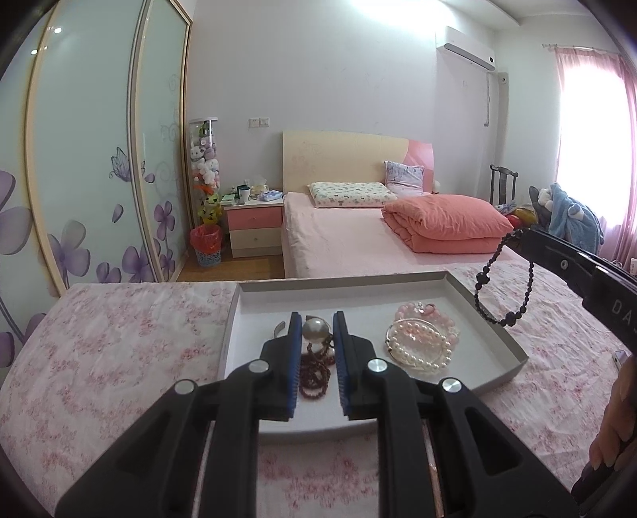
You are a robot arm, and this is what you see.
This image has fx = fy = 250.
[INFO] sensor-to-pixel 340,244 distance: 4 feet
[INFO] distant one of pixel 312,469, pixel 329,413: Pixel 329,413
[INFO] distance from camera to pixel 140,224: 4 feet
